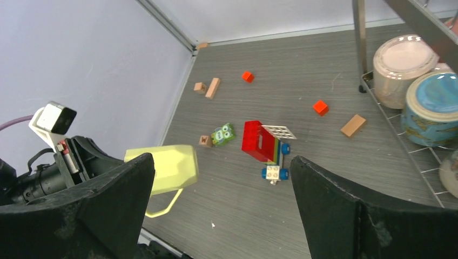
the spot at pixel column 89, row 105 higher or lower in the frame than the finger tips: Higher.
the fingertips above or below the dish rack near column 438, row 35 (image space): Below.
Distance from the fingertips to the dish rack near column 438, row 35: 19.7 cm.
